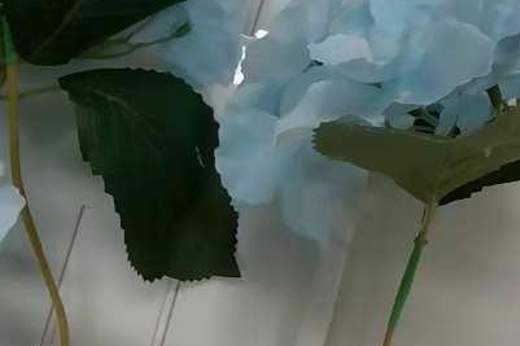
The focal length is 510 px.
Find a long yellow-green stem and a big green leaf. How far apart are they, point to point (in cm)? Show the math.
Long yellow-green stem: pixel (414, 261), depth ≈ 27.5 cm
Big green leaf: pixel (156, 149), depth ≈ 20.1 cm
Offset across the image ≈ 12.6 cm
Depth offset = 27.5 − 20.1 = 7.4 cm
Straight-line distance = √(offset across the image² + depth offset²) = √(12.6² + 7.4²) = 14.6 cm
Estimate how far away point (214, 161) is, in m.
0.233
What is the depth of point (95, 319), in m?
0.236
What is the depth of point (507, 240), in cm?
29.2
